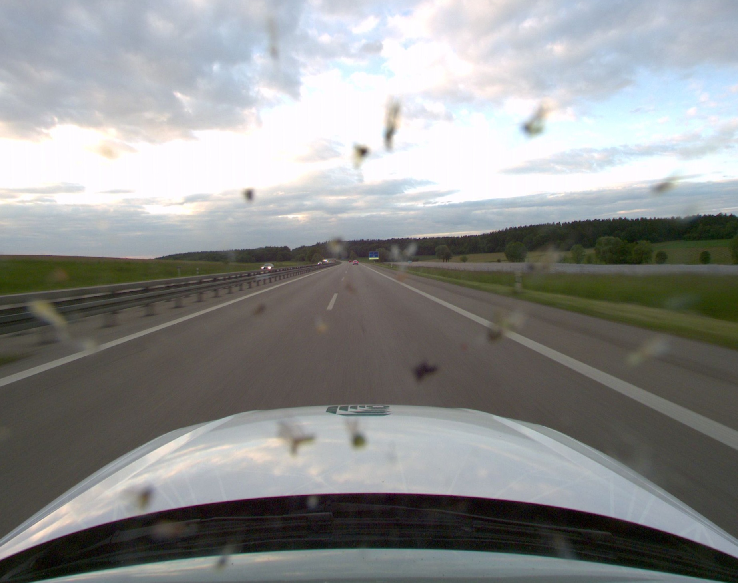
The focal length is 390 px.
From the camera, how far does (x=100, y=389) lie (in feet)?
15.8

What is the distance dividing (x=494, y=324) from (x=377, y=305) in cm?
491

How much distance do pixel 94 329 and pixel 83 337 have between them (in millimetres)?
1553

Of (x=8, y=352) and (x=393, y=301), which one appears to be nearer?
(x=8, y=352)

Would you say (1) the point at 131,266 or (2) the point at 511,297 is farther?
(1) the point at 131,266

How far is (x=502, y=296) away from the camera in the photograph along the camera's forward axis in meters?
15.9

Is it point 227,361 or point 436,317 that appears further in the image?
point 436,317

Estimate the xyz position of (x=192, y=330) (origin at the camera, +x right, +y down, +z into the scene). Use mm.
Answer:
(-4108, 877, 8921)

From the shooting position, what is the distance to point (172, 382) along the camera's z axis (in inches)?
200

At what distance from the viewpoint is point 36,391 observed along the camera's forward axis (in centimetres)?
476

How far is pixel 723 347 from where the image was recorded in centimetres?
679

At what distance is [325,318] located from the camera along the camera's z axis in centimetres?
1064

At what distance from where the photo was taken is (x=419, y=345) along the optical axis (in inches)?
283

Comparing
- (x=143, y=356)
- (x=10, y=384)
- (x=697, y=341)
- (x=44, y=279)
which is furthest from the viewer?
(x=44, y=279)

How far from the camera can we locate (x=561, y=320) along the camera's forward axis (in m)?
9.76

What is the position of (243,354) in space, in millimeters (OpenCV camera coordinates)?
(-2144, 1042, 6572)

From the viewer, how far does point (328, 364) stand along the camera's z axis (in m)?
5.99

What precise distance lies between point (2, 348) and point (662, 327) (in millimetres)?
13611

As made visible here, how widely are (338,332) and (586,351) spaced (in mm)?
4629

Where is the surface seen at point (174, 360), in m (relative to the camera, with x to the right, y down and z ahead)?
(-3.17, 1.09, 6.28)

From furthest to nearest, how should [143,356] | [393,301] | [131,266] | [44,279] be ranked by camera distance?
[131,266] > [44,279] > [393,301] > [143,356]

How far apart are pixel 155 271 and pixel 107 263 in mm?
8851

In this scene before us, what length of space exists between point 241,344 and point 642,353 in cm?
684
